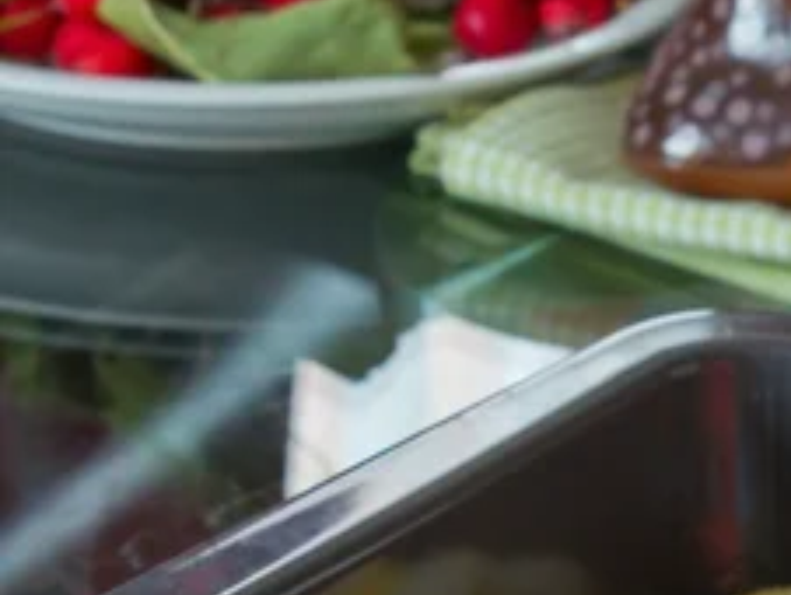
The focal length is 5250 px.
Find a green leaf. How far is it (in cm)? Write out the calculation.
Pixel: (267, 36)
Opposite edges: (103, 19), (407, 47)
Apparent size = sqrt((407 - 103)**2 + (47 - 19)**2) = 305 px
Physical size ~ 7.5 cm
Depth = focal length * physical size / apparent size = 5250 * 7.5 / 305 = 129.1 cm
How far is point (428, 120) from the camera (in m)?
1.329
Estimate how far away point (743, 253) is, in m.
1.241
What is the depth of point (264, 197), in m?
1.309
